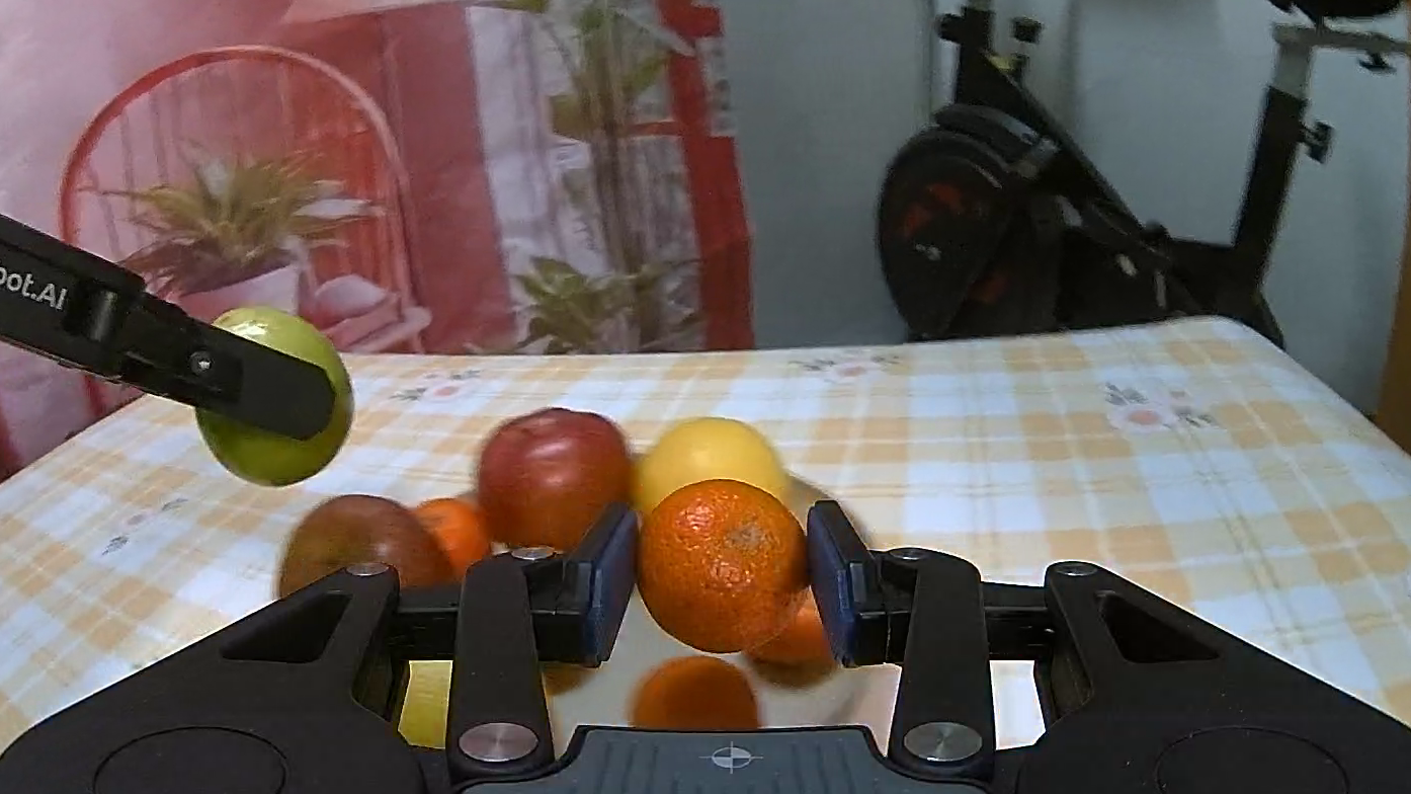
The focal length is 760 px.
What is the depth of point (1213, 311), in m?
0.896
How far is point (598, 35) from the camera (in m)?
0.908
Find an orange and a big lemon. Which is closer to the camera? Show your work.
Orange: pixel (720, 547), depth ≈ 12.9 cm
Big lemon: pixel (709, 447), depth ≈ 25.2 cm
Depths: 12.9 < 25.2
Answer: orange
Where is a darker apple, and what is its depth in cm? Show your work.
Pixel: (552, 469)
Edge pixels: (479, 470), (629, 487)
Apparent span = √((629 − 479)² + (487 − 470)²) = 151 px
Actual span ≈ 5.4 cm
Depth = focal length × actual span ÷ apparent span = 760 × 5.4 ÷ 151 = 27.2 cm
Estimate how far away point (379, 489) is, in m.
0.361
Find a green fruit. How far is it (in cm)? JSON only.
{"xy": [259, 456], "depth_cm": 16.1}
